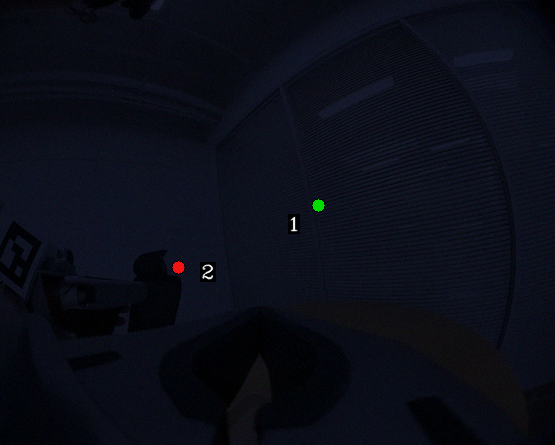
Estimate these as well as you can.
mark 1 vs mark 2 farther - Mark 2.
